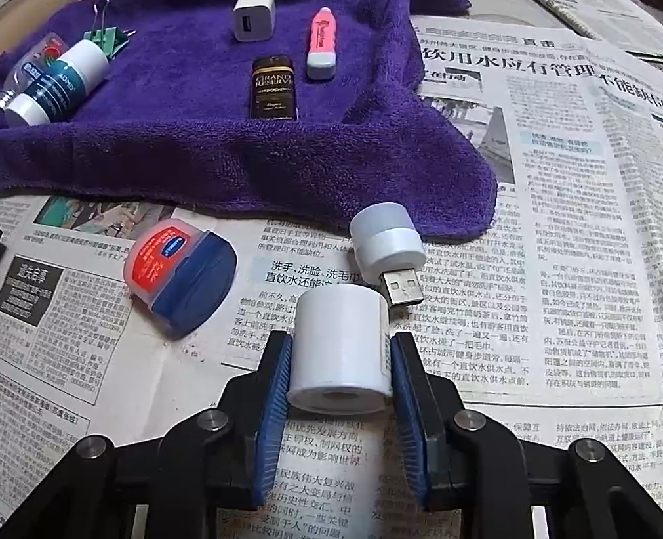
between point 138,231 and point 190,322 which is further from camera point 138,231
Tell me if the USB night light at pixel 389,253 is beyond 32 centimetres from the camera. no
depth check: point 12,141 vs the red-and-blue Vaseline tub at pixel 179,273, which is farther point 12,141
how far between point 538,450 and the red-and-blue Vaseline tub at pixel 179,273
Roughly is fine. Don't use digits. twelve centimetres
